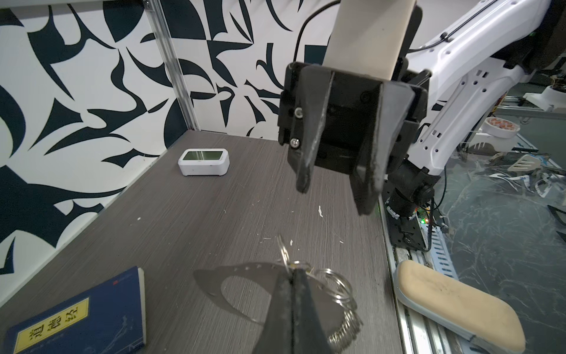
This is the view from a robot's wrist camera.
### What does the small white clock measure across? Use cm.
~8.1 cm

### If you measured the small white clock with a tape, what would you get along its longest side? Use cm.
~14.6 cm

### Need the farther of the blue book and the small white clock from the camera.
The small white clock

